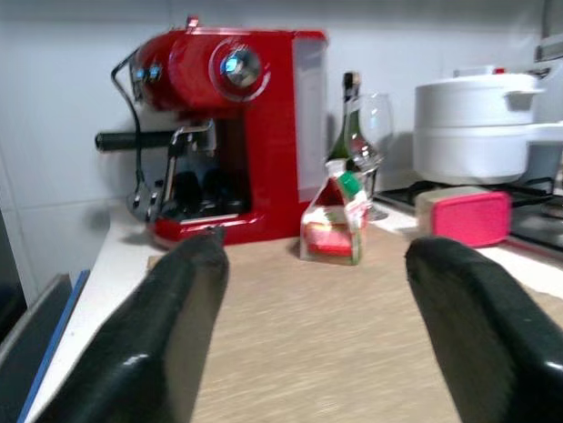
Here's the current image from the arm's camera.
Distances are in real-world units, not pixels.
Find the distance between the spot at (211, 287) and the spot at (294, 277). Round it. roughly 31cm
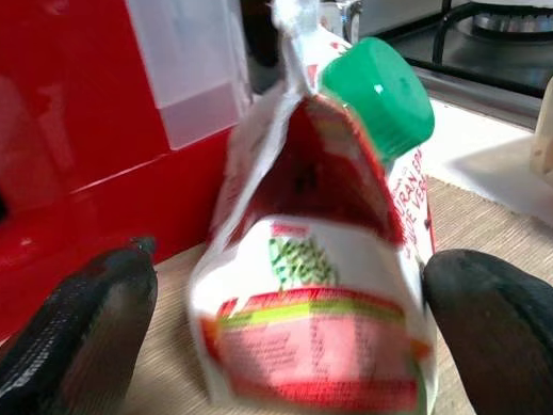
Find the distance between the spot at (381, 251) and the spot at (502, 264). Round it. roughly 3cm
